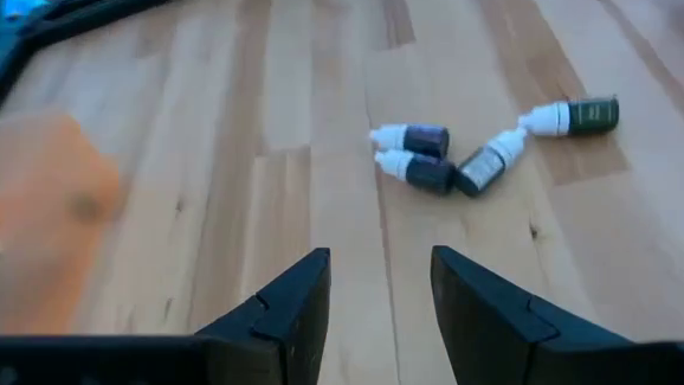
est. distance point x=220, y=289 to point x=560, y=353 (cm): 21.1
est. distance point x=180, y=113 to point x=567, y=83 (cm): 30.5
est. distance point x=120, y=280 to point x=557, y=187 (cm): 27.8
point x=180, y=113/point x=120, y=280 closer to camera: point x=120, y=280
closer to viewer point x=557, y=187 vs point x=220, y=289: point x=557, y=187
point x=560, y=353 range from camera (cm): 5.0
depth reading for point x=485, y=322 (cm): 7.0
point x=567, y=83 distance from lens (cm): 23.4
